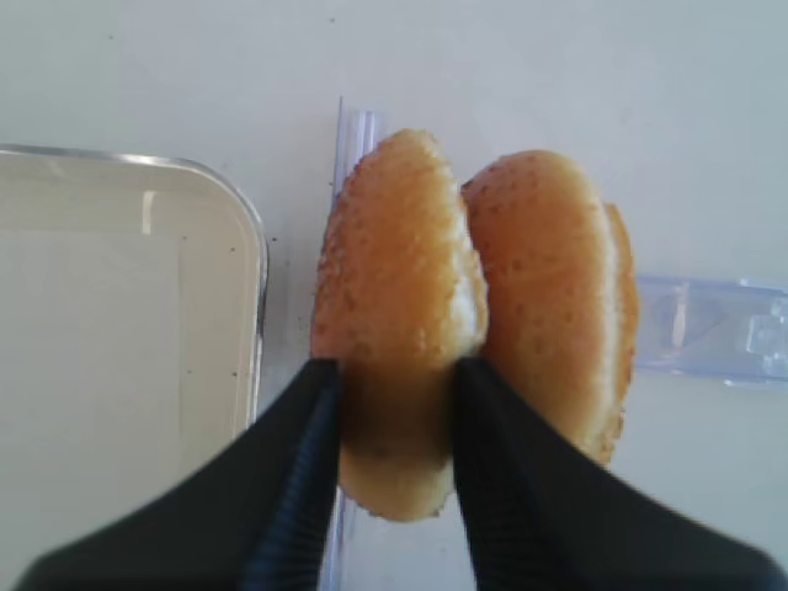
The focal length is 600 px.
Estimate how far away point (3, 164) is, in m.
0.201
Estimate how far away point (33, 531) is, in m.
0.216
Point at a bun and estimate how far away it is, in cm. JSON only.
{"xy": [400, 304], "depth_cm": 10.9}
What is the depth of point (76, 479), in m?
0.215
